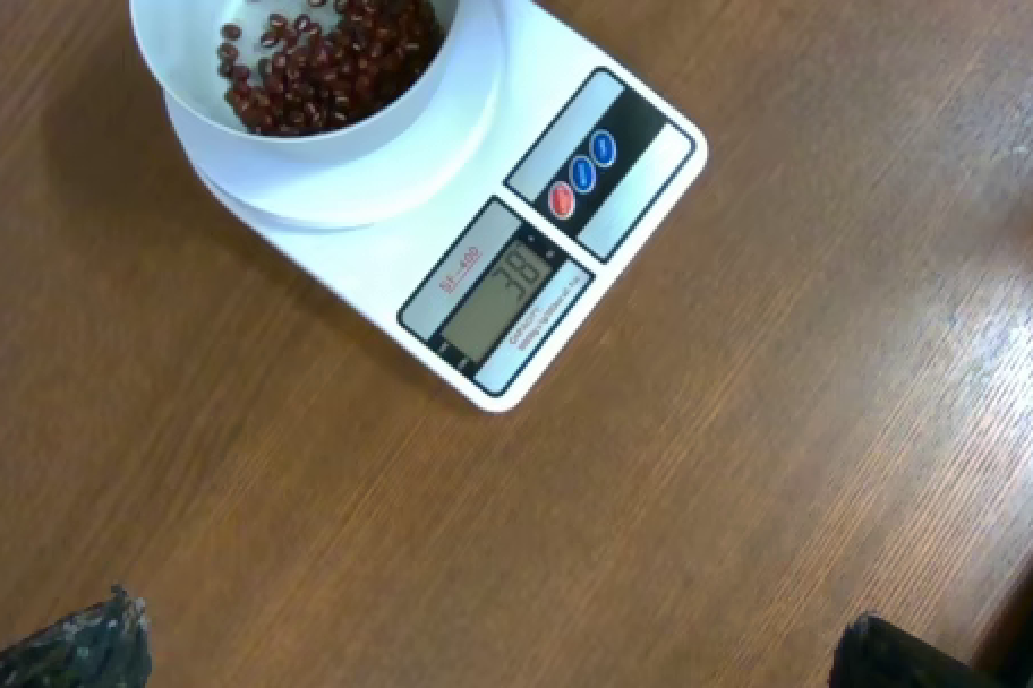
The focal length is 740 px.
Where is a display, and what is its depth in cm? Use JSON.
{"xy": [504, 295], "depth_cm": 31.2}
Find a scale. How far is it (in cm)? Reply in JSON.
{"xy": [472, 229], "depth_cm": 31.1}
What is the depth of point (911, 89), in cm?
33.3
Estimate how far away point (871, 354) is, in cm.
32.0
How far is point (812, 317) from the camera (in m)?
0.323
